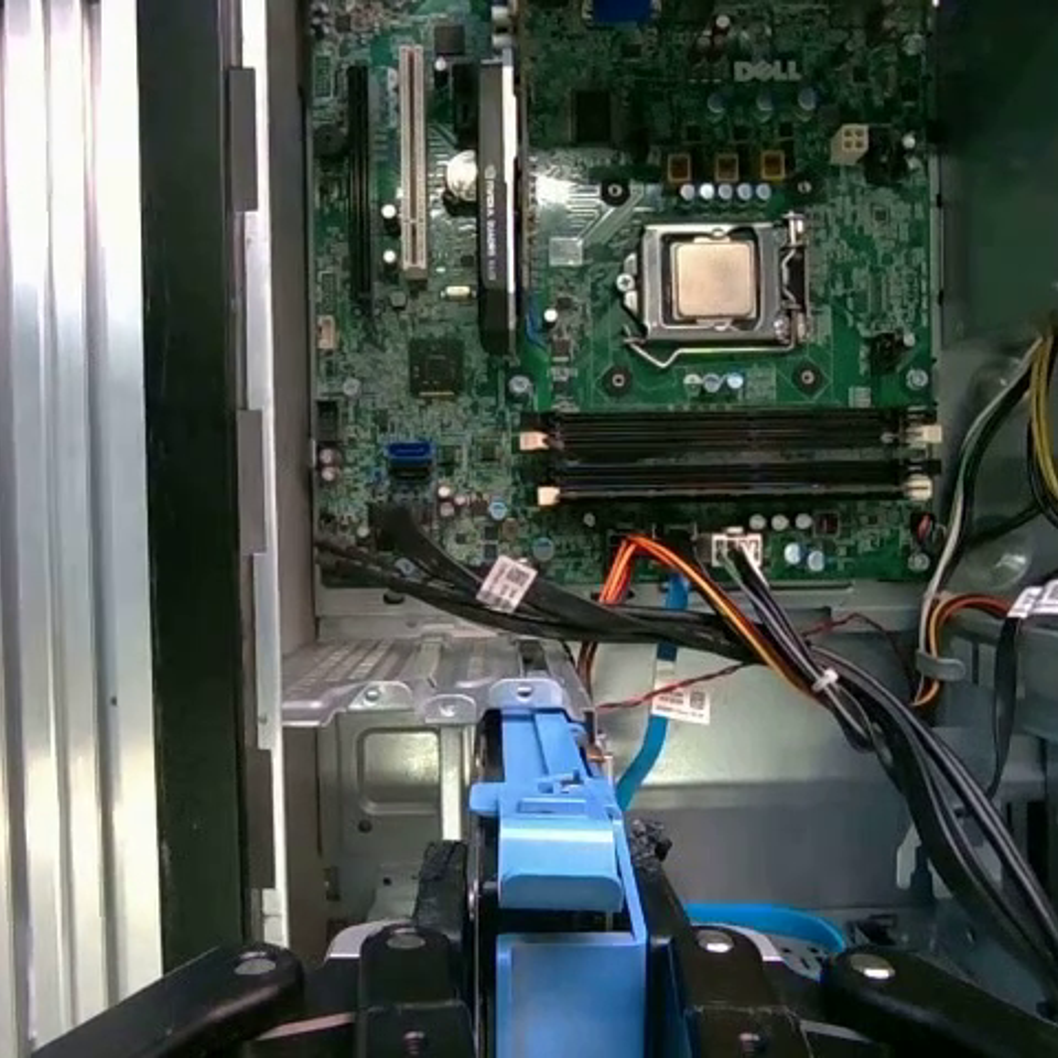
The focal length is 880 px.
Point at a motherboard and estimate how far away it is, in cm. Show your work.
Pixel: (624, 232)
Edges: (316, 292), (931, 292)
Span in pixels = 931 - 316 = 615 px
Real span ≈ 24.3 cm
Distance = focal length × real span / span in pixels = 880 × 24.3 / 615 = 34.8 cm
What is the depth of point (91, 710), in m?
0.37
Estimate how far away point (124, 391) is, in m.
0.36
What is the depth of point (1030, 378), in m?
0.33
